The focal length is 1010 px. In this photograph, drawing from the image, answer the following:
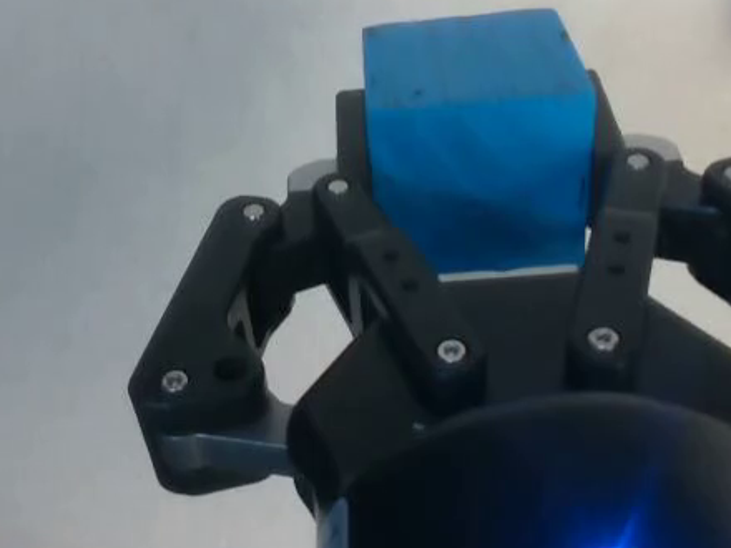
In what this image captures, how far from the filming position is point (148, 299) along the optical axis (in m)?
0.460

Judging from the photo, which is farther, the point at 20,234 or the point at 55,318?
the point at 55,318

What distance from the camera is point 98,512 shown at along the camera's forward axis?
553 mm

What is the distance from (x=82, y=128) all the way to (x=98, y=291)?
85mm

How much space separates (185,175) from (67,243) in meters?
0.064

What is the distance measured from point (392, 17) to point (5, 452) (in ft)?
1.003

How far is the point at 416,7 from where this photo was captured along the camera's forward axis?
376mm

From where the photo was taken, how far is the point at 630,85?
0.402 m

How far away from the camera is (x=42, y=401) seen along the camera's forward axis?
49.8cm

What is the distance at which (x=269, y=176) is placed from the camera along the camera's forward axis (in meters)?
0.421

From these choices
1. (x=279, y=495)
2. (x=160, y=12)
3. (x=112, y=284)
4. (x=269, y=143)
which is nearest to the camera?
(x=160, y=12)

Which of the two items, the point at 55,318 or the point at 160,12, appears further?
the point at 55,318

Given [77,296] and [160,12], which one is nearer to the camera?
[160,12]

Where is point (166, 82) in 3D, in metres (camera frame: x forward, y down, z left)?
(0.391, -0.074, 0.077)

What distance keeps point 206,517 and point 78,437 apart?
90mm

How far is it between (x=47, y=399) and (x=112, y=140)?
157 millimetres

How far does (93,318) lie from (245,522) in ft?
0.543

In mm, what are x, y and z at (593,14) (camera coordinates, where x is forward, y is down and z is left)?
(382, -97, -86)

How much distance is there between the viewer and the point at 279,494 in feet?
1.807

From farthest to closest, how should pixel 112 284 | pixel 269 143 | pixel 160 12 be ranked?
pixel 112 284, pixel 269 143, pixel 160 12

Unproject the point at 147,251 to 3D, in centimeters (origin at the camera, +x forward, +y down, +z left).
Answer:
(44.3, -1.0, 9.6)

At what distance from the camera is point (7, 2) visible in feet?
1.208

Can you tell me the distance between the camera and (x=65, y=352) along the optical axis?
0.478 metres
